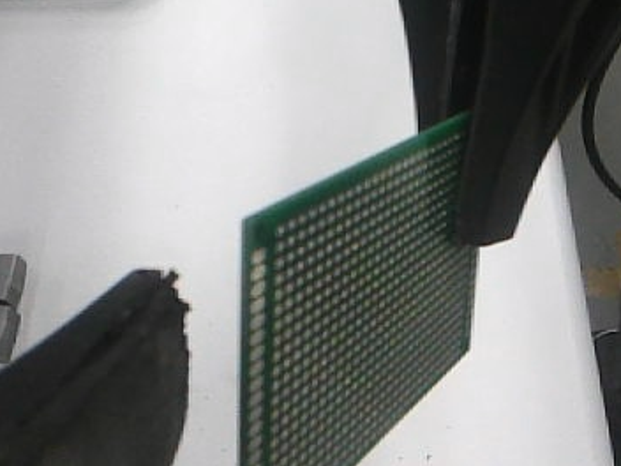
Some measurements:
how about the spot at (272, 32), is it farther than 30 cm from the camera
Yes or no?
Yes.
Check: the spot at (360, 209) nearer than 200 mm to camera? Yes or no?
Yes.
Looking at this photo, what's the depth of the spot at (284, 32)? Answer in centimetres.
Approximately 39.8 cm.
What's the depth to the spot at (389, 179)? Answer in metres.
Approximately 0.146 m.
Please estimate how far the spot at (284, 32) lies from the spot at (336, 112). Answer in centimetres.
Approximately 5.0 cm.
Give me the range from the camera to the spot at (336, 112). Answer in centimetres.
Approximately 37.8 cm.
